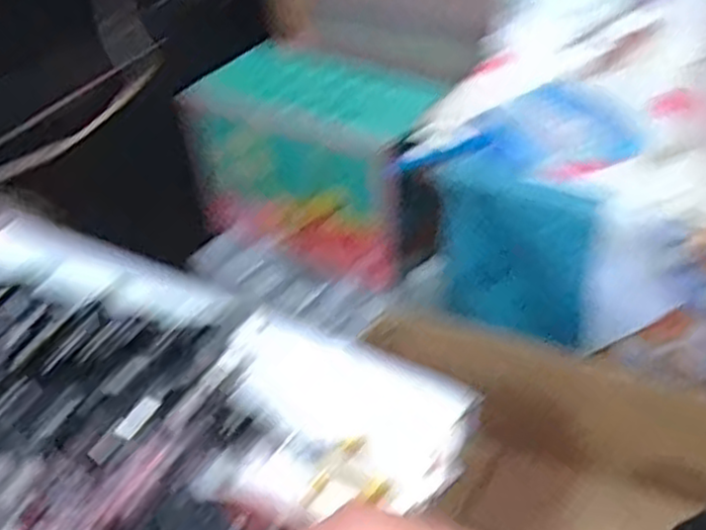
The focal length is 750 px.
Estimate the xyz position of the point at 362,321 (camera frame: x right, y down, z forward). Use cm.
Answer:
(1.3, 8.0, 106.6)

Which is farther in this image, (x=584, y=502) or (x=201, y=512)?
(x=584, y=502)

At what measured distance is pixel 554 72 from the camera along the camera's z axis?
0.890 meters

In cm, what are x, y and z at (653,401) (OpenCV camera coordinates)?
(31.0, 14.1, 77.8)

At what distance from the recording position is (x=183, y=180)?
110.9 centimetres

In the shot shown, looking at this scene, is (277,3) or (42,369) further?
(277,3)

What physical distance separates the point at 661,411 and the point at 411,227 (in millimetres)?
367

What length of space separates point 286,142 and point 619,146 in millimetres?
441

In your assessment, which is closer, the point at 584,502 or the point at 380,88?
the point at 584,502

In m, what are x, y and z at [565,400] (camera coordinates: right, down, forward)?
(0.236, 0.151, 0.839)

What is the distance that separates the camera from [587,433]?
2.779 feet

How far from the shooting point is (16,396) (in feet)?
1.500

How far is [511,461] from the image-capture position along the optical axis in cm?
92.3

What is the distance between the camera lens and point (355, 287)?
105.9 centimetres

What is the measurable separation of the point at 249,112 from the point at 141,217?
255 mm

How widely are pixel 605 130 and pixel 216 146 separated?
1.774 feet

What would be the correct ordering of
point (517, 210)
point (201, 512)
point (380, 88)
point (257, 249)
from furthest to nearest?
point (257, 249) → point (380, 88) → point (517, 210) → point (201, 512)

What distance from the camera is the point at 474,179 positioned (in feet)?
2.429

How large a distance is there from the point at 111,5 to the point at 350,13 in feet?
1.055

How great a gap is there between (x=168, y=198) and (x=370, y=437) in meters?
0.693

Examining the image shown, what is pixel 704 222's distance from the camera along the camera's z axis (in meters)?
0.650

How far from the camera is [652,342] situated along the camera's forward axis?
737 millimetres

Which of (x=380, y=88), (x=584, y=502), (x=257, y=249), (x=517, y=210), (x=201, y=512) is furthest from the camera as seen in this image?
(x=257, y=249)
